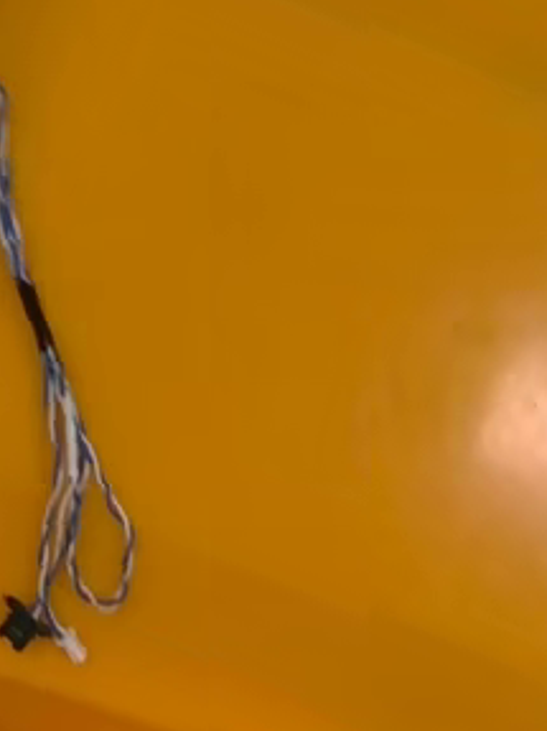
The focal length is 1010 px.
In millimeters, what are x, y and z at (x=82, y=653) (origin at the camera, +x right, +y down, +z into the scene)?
(-50, 75, 254)

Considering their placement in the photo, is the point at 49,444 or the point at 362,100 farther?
the point at 362,100

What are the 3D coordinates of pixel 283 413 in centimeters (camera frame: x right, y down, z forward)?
(0.2, 1.3, 27.2)

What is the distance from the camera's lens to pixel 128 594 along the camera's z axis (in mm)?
260

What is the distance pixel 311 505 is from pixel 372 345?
1.82 inches

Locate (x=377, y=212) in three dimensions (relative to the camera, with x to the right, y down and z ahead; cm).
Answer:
(2.7, -4.0, 28.1)

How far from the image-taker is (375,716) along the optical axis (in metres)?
0.28

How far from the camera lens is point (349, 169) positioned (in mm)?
280

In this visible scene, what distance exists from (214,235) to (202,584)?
9.2 cm

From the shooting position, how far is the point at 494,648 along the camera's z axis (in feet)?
0.94

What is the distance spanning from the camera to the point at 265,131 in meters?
0.27

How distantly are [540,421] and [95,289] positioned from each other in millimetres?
129

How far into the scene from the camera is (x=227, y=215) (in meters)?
0.27

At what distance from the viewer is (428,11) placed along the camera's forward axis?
0.29m

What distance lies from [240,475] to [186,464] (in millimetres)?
15

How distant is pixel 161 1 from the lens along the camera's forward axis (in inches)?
10.60

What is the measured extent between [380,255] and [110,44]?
0.294 ft

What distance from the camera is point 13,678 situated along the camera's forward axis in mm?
252

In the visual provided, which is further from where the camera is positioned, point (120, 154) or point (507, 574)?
point (507, 574)

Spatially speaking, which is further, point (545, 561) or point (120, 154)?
point (545, 561)

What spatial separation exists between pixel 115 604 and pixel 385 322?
0.10 metres
